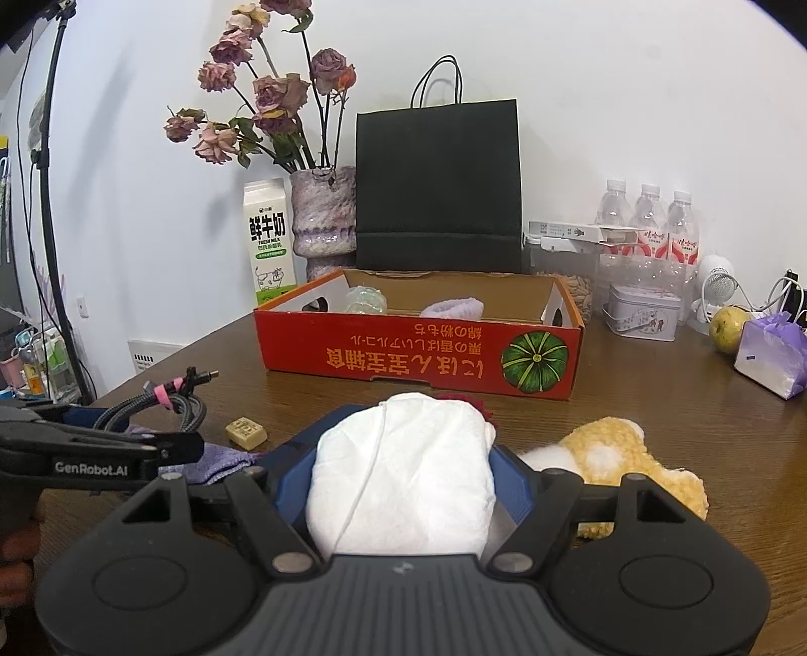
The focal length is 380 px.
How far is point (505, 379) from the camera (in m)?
0.33
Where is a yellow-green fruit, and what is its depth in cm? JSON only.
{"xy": [721, 333], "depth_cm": 38.1}
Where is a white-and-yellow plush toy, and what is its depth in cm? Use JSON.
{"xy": [606, 449], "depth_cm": 16.8}
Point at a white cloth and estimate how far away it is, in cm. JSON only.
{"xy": [402, 479], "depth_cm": 11.8}
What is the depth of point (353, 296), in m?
0.47
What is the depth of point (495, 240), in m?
0.50
